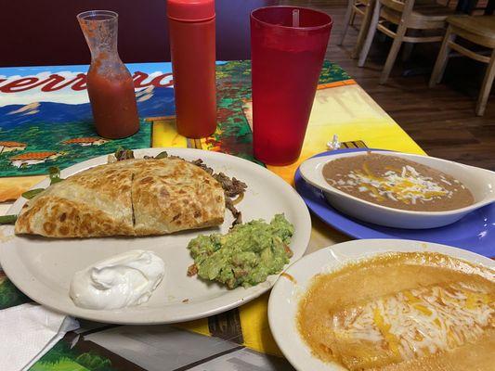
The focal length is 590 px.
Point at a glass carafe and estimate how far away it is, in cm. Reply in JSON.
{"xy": [109, 77], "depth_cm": 70.0}
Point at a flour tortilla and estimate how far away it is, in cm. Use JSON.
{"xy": [126, 200], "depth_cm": 58.7}
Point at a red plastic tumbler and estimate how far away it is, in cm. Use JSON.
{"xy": [284, 77], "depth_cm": 63.8}
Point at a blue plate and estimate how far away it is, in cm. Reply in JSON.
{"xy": [450, 234], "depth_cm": 58.4}
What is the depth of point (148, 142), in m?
0.742
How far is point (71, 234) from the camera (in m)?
0.566
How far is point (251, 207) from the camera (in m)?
0.617
